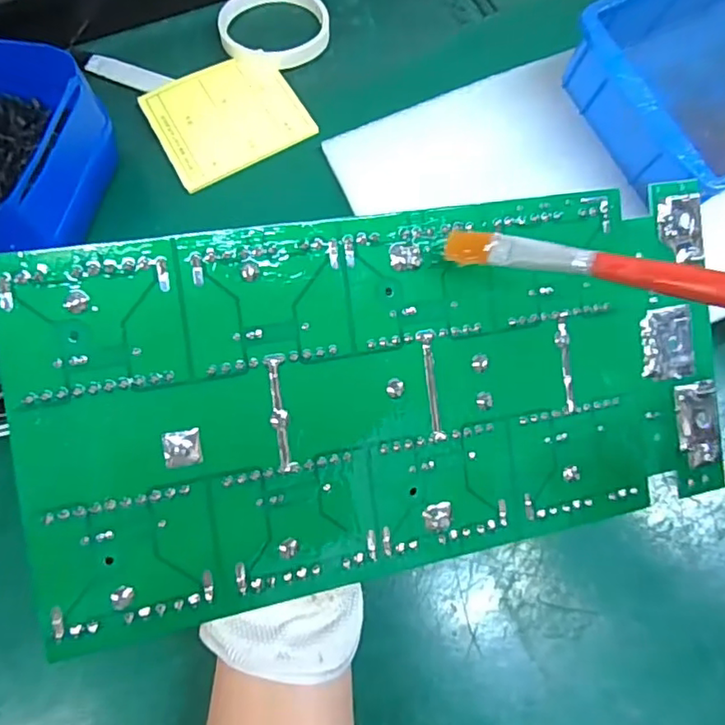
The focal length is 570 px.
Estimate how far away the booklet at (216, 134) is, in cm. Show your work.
Edges: (163, 151), (292, 88)
Real size: about 10.7 cm
Size in the image = sqrt((292 - 163)^2 + (151 - 88)^2) = 144 px
Distance from the camera = focal length * real size / size in the image = 570 * 10.7 / 144 = 42.4 cm
